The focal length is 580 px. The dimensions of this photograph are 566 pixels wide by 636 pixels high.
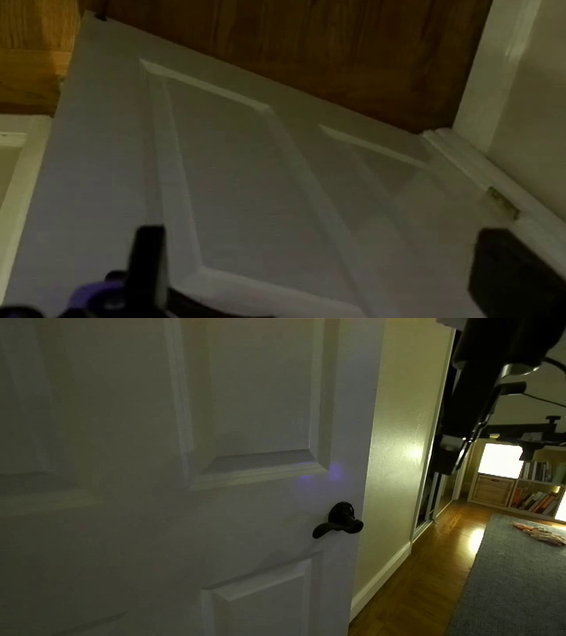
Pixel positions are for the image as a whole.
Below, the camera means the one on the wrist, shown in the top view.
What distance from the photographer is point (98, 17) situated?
107.1 centimetres

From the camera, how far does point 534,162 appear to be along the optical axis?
116.1 cm

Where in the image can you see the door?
[260,200]

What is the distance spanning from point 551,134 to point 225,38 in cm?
64.2

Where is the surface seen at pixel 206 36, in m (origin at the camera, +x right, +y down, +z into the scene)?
(-0.157, -0.247, 1.172)

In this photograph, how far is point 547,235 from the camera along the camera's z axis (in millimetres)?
1022

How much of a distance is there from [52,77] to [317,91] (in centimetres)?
55.9

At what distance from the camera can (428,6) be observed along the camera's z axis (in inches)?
49.70

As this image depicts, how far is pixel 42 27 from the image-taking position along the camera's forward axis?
3.584 ft

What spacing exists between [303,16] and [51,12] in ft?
1.629

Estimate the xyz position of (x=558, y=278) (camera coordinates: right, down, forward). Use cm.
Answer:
(6.1, 2.7, 13.5)

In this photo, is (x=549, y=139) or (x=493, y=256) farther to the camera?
(x=549, y=139)

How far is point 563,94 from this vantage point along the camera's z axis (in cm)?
111.6

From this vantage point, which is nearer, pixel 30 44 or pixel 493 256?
pixel 493 256

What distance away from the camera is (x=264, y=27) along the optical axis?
1.193m

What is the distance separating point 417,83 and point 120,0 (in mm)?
662

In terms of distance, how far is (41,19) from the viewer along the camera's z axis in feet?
3.567
